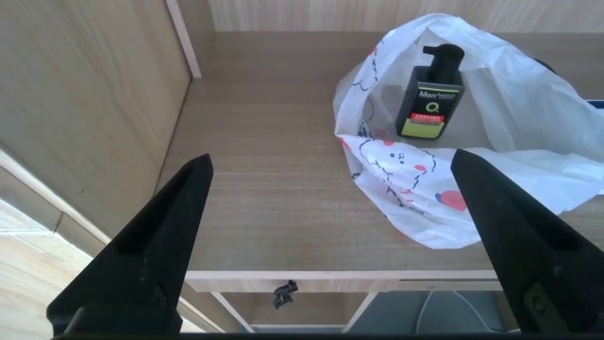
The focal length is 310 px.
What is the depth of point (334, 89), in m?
0.510
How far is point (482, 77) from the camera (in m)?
0.439
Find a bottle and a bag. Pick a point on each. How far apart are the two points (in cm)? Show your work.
Bottle: at (435, 89), depth: about 37.5 cm
Bag: at (525, 123), depth: about 41.1 cm
Offset across the image: about 14.0 cm
Depth offset = 41.1 - 37.5 = 3.6 cm
Total distance = sqrt(offset across the image^2 + depth offset^2) = sqrt(14.0^2 + 3.6^2) = 14.5 cm
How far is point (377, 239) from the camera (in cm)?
36.3
